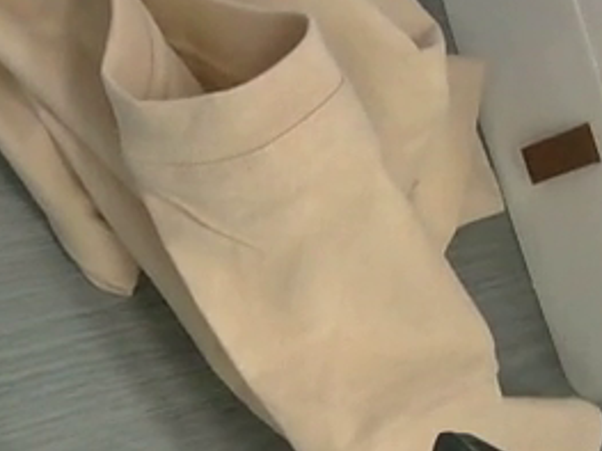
**Find the distance between the point at (81, 220) and the camera. (Unit: metres) Answer in JSON.**
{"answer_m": 0.347}

**Find the distance between the point at (69, 133) and the camera. (Unit: metres) Answer in JSON.**
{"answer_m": 0.333}

**Does the point at (481, 156) appear deeper in the image than the point at (387, 207)? Answer in JSON.**
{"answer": true}

**What's the z-distance of the point at (582, 8) from the camera (metres)? Answer in JSON.**
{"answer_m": 0.453}

**How far from the camera would you say the point at (385, 436) is (metres)? Answer in JSON.**
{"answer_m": 0.344}

**what is distance of the point at (284, 255) to the camera
(Unit: metres) Answer in JSON.**
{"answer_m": 0.318}

